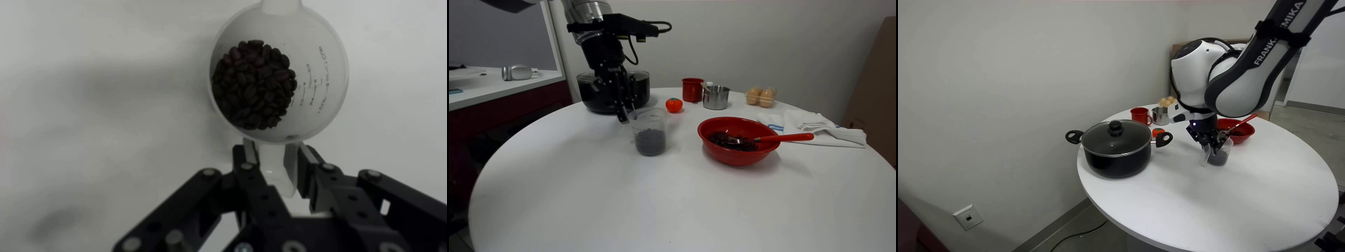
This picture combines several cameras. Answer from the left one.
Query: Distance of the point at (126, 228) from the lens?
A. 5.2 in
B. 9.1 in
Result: B
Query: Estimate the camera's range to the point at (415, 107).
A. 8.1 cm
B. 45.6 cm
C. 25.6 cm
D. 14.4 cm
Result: C
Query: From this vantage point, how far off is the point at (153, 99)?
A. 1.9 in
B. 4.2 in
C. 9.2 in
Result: C
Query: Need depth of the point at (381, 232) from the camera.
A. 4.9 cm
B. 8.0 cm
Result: B
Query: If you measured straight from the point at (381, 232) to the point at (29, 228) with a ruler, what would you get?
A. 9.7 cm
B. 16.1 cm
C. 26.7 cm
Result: C
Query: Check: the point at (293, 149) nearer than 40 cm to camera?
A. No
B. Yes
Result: B
